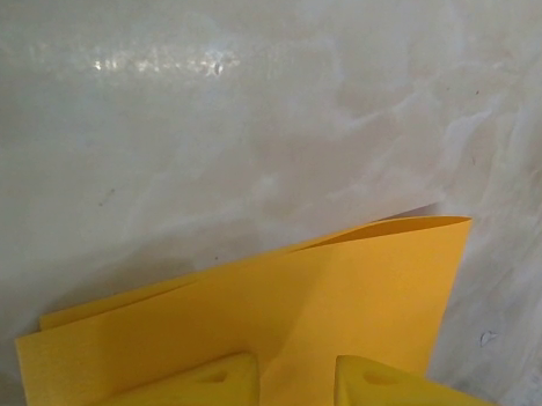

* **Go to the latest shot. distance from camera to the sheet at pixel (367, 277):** 10.5 cm
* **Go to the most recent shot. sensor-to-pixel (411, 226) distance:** 11.1 cm
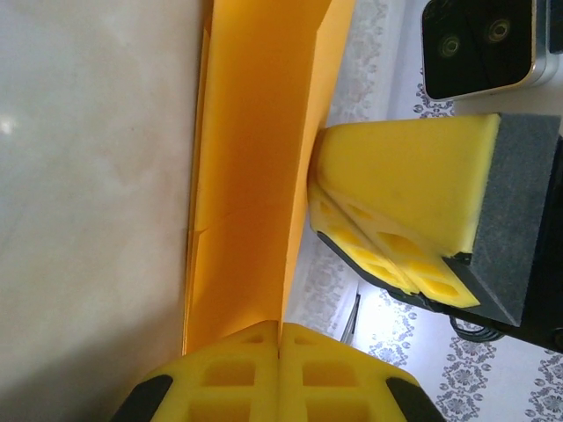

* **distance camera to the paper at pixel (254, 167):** 8.3 cm
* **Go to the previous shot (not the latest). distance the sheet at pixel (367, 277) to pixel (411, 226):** 1.8 cm
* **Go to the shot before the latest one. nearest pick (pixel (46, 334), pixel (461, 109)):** pixel (46, 334)
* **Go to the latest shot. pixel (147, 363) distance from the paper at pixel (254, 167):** 4.9 cm
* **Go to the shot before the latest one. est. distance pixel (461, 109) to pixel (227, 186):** 6.9 cm
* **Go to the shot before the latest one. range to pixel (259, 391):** 9.6 cm
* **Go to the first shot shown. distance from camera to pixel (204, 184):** 7.2 cm
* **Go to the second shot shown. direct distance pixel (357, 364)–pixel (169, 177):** 5.3 cm
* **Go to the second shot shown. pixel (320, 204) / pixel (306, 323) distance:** 15.1 cm
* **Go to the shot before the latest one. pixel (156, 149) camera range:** 6.5 cm
